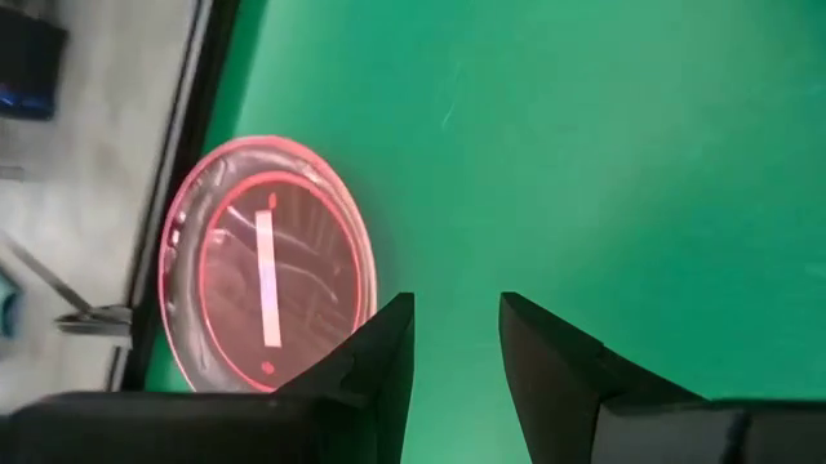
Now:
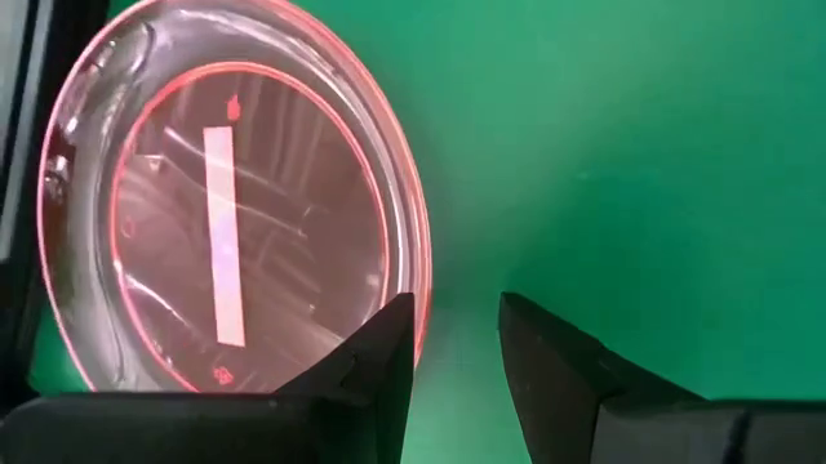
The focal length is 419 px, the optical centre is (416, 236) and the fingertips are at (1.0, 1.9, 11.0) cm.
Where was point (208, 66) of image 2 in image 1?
[256, 178]
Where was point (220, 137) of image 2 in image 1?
[265, 216]
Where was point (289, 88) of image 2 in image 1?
[302, 188]
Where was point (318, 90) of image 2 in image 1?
[312, 190]
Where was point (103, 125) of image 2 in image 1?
[199, 214]
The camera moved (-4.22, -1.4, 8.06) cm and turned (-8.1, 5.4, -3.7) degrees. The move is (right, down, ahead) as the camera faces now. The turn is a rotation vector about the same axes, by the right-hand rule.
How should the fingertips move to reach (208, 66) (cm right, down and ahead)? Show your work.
Same point in image 1: (256, 178)
Lens distortion: small, but the shift is too small to rely on once the turn is undone
Depth by eye ≈ 14.0 cm
Right of the camera = (x - centre x) × depth / focal length = (208 - 416) × 14.0 / 419 = -6.9 cm
Down from the camera = (y - centre y) × depth / focal length = (66 - 236) × 14.0 / 419 = -5.7 cm
From the fingertips = (right, down, depth) - fingertips = (-6.9, -5.7, 14.0) - (1.0, 1.9, 11.0) = (-7.9, -7.6, 3.0) cm
Would closing now pinch that exact spot? no
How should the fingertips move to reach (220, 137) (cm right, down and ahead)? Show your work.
Same point in image 1: (265, 216)
Lens distortion: small
Without the rotation = (265, 216) rotated by (8.1, -5.4, 3.7) degrees = (219, 142)
Shift in y = 142 - 137 = 5 px, too small to triangulate
Depth by eye ≈ 14.1 cm
Right of the camera = (x - centre x) × depth / focal length = (220 - 416) × 14.1 / 419 = -6.6 cm
Down from the camera = (y - centre y) × depth / focal length = (137 - 236) × 14.1 / 419 = -3.3 cm
From the fingertips = (right, down, depth) - fingertips = (-6.6, -3.3, 14.1) - (1.0, 1.9, 11.0) = (-7.6, -5.2, 3.1) cm
Would closing now pinch that exact spot? no
